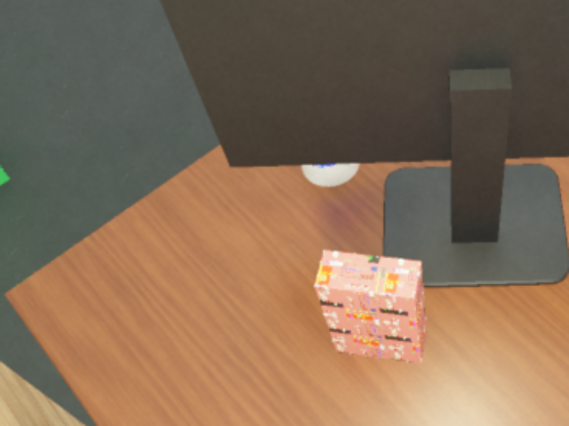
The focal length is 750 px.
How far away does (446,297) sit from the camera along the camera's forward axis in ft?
2.777

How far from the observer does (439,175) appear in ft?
3.043

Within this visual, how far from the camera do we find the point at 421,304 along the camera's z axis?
74.1cm

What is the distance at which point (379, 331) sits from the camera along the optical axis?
761 mm

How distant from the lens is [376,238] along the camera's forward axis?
90.7cm

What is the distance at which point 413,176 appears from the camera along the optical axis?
3.064 feet

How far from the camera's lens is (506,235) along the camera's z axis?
2.829 feet

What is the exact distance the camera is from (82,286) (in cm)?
95.1

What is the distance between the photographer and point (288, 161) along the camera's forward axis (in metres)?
0.809
